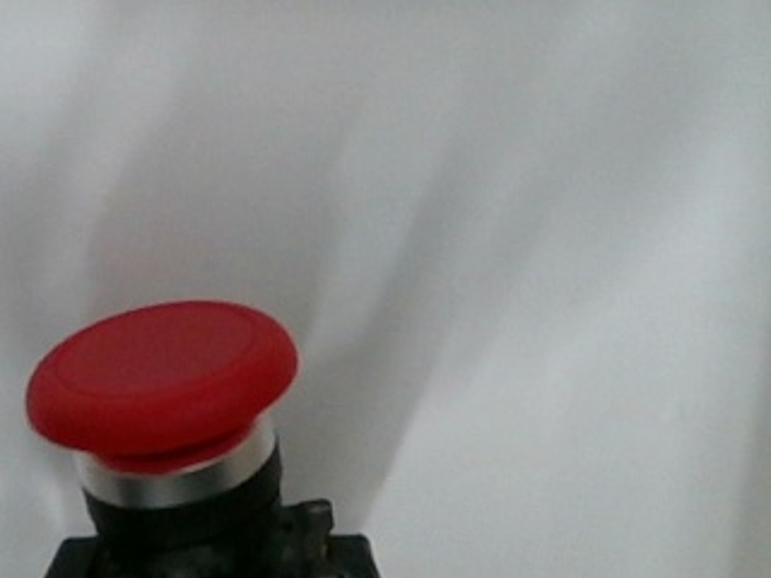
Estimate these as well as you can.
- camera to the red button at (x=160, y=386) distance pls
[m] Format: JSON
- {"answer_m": 0.131}
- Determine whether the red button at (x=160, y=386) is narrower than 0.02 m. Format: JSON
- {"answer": false}
